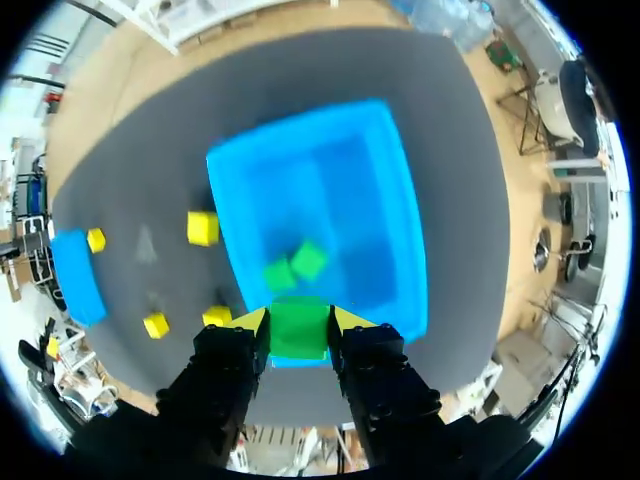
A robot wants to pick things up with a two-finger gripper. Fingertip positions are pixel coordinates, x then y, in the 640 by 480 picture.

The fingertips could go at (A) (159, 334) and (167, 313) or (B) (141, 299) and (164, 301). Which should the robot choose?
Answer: A

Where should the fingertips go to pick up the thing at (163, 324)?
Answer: [[151, 306], [170, 337]]

